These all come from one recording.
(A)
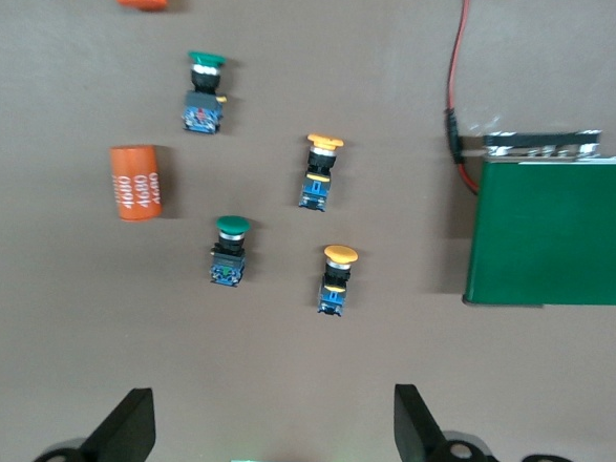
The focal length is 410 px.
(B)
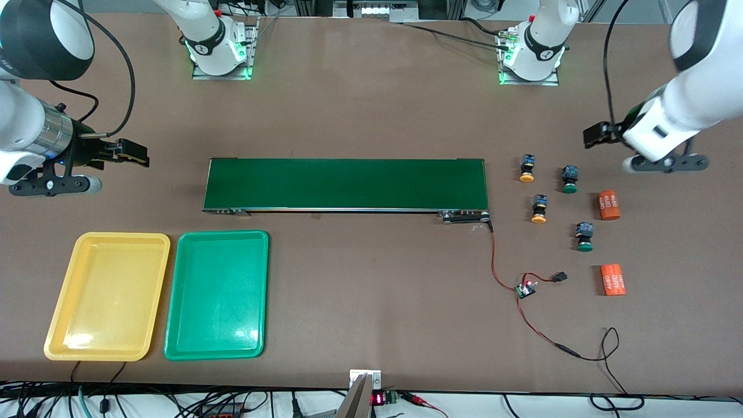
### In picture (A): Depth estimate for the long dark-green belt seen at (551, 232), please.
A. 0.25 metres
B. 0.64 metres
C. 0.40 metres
C

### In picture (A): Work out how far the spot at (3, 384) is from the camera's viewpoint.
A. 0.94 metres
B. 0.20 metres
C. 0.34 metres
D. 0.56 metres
D

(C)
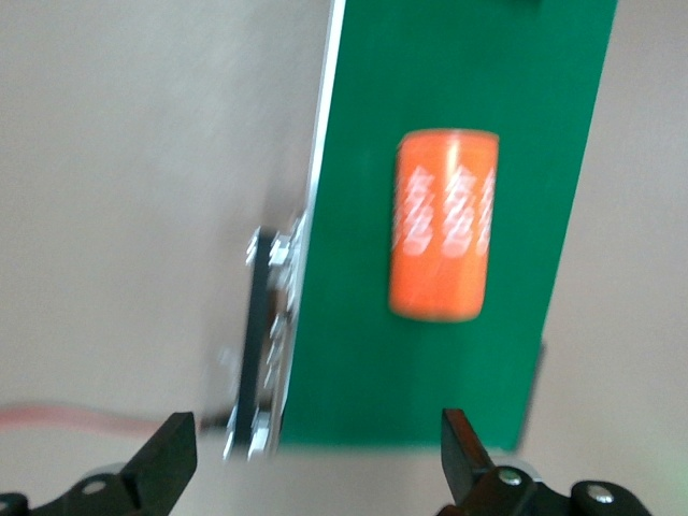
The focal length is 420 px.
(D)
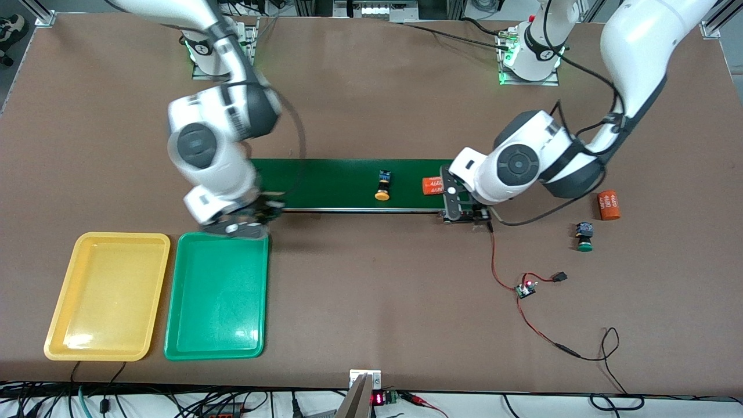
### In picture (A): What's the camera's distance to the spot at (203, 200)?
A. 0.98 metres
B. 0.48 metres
B

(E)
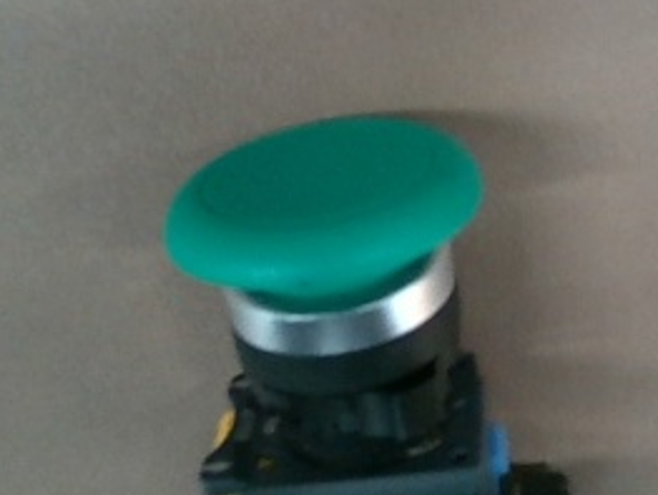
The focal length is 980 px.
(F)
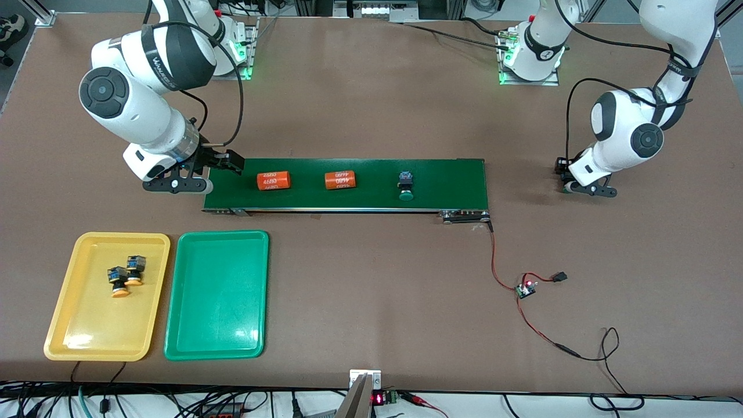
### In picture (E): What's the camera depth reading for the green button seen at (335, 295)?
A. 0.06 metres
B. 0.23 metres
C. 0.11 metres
C

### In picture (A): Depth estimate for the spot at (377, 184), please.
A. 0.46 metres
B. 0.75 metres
A

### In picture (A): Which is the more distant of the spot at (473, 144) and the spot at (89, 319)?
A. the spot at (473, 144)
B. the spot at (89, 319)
B

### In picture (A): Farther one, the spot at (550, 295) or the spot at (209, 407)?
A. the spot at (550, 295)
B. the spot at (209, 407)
B

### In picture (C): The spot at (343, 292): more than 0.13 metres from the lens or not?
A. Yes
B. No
A

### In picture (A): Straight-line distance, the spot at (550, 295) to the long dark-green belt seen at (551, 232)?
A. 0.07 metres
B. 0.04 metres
A

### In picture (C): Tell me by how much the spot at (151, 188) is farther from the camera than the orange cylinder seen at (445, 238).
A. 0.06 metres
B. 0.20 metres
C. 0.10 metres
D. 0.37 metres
A

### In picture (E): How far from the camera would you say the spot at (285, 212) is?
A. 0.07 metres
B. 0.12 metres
B

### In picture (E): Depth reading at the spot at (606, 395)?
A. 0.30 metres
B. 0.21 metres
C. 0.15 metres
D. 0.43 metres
C

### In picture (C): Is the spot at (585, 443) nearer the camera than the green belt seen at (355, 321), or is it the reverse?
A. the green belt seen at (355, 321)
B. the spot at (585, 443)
A

